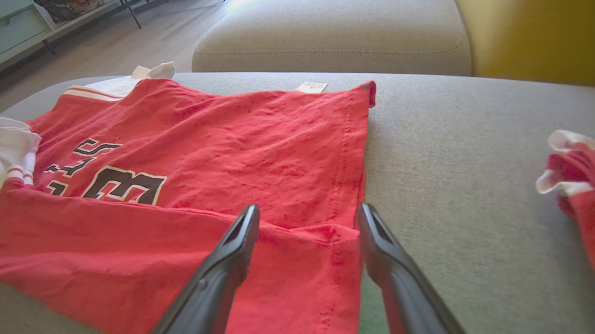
How far does the camera sit from point column 159, row 40?
=> Around 64.6in
Please tell me the depth of point column 229, row 46 as seen from the camera.
=> Around 20.8in
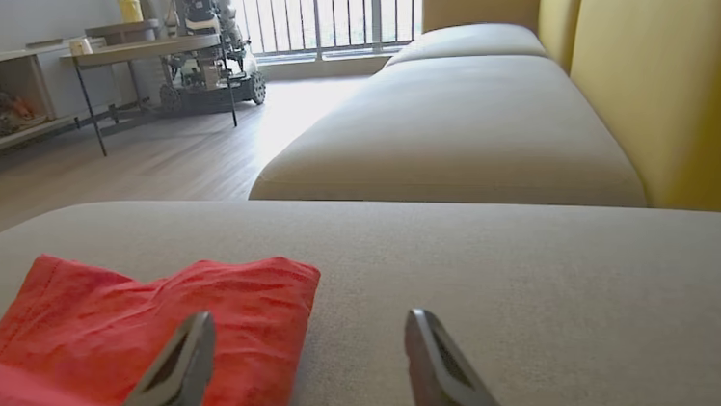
How far does the camera sit from point column 685, row 256?
=> Around 14.2in
Please tell me the depth of point column 704, row 327 as seen from the camera.
=> Around 11.3in
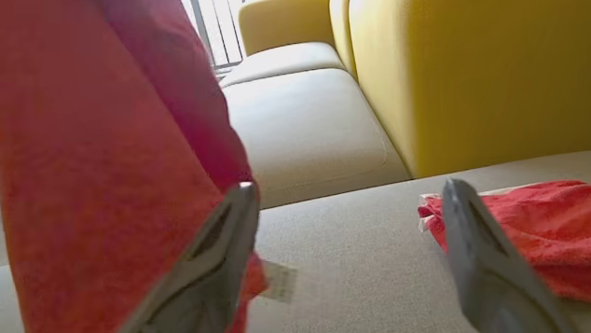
How far does the camera sit from point column 258, row 89?
=> Around 59.0in
Please tell me the depth of point column 551, row 216 as seen from the camera.
=> Around 13.5in
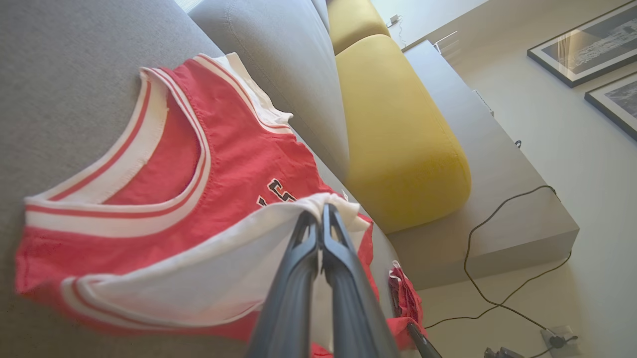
How far does the camera sit from point column 537, row 302?
=> Around 28.9in
Please tell me the depth of point column 219, row 162 as seen from the camera.
=> Around 9.1in
